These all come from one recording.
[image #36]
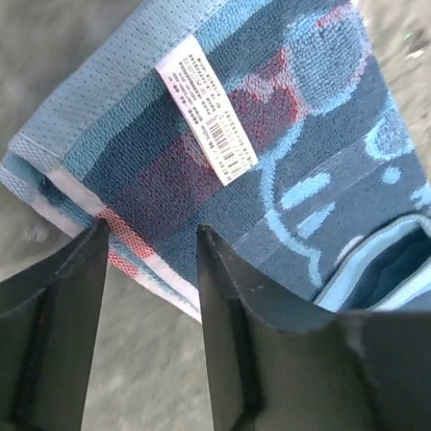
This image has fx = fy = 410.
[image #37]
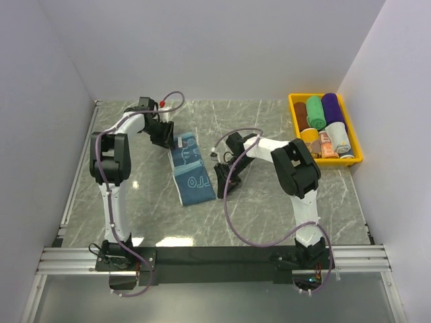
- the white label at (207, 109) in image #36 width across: 0.017 meters.
